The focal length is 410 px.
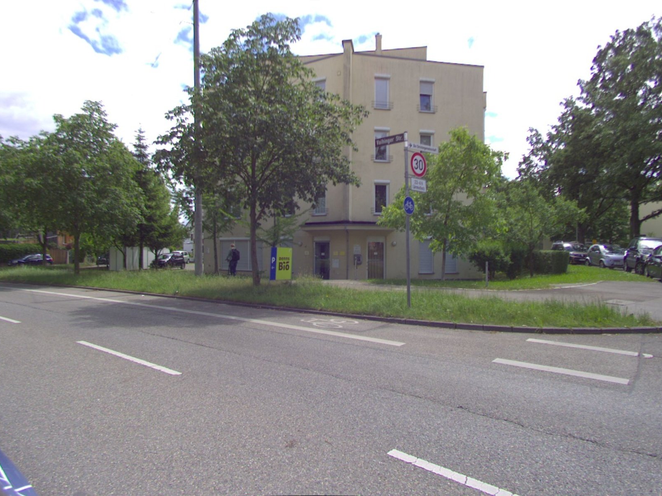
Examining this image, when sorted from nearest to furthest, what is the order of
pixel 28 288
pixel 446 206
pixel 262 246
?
pixel 446 206
pixel 28 288
pixel 262 246

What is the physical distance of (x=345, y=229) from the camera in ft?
69.0

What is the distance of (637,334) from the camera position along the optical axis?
25.0 feet

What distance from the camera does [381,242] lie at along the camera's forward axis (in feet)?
76.1

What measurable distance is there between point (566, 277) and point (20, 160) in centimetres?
2554

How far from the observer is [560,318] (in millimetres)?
8320

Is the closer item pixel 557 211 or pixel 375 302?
pixel 375 302

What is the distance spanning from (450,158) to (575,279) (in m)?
6.93

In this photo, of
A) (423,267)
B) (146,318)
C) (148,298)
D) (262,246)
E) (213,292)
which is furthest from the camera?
(262,246)

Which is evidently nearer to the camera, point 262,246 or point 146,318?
point 146,318

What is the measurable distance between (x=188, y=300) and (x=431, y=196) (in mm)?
9429

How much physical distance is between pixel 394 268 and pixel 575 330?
1558 cm

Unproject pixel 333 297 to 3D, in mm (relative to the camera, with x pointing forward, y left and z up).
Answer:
(11636, -72, -1347)

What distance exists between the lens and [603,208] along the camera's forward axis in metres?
53.5

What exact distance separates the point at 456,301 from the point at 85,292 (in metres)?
14.7

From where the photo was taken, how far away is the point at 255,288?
13.0 metres

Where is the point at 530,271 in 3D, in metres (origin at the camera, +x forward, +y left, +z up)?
(27.63, -13.12, -1.52)

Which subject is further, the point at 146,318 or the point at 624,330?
the point at 146,318

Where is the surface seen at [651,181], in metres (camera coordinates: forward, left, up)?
(39.11, -29.57, 5.98)

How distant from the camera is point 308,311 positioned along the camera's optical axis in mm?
10232

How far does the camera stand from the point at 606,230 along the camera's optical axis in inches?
2751

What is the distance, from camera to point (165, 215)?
91.9ft

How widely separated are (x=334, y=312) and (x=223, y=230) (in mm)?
15277
